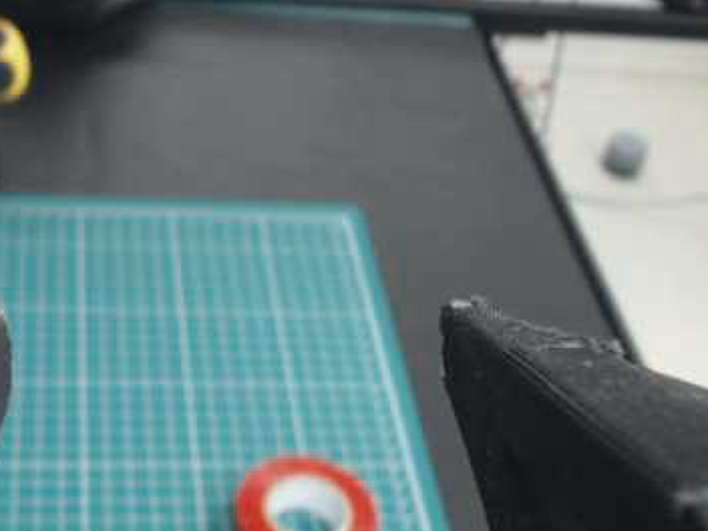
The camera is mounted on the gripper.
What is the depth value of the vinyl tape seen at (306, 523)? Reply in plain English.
Its depth is about 21.8 inches.

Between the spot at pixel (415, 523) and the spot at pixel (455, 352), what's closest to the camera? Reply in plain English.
That would be the spot at pixel (455, 352).

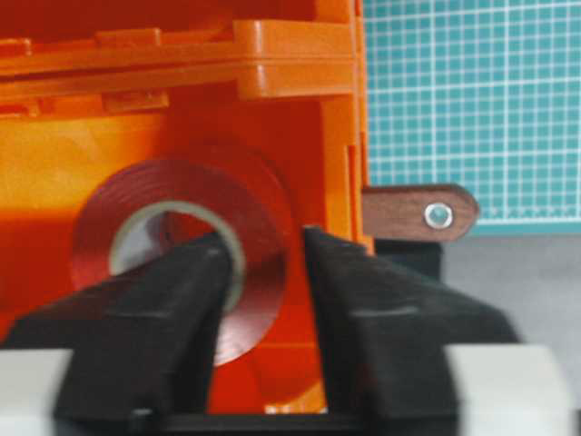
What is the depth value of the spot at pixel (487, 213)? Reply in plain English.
Its depth is about 17.3 inches.

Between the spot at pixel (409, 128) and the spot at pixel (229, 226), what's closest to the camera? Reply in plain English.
That would be the spot at pixel (229, 226).

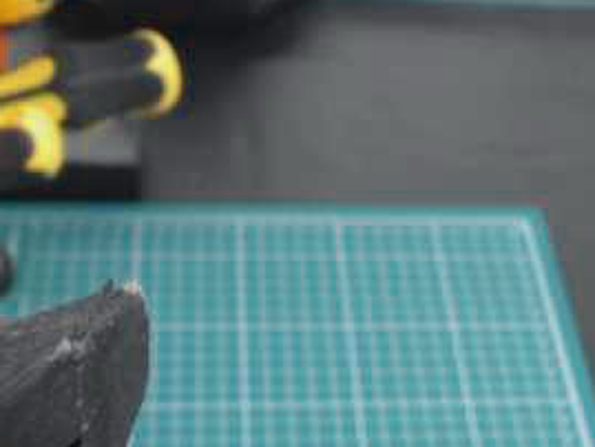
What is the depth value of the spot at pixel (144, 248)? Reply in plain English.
Its depth is about 27.8 inches.

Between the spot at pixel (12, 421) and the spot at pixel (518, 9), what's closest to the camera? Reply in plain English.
That would be the spot at pixel (12, 421).

